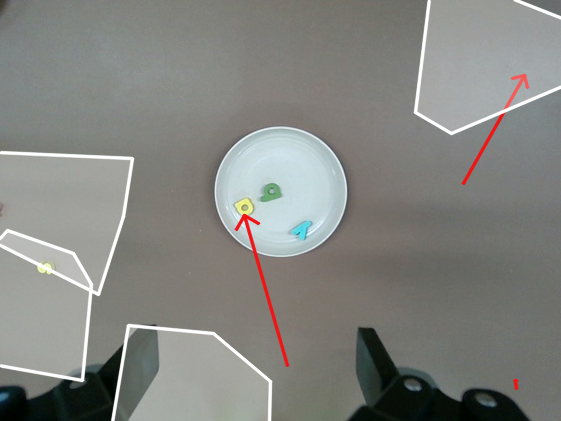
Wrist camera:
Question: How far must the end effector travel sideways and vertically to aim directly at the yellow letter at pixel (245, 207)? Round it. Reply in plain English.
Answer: 4 centimetres left and 2 centimetres up, then it's aligned.

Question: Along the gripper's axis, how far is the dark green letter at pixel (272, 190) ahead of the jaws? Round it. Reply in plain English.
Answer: About 37 centimetres, forward only.

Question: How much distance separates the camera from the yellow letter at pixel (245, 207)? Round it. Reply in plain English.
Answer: Estimated at 53 centimetres.

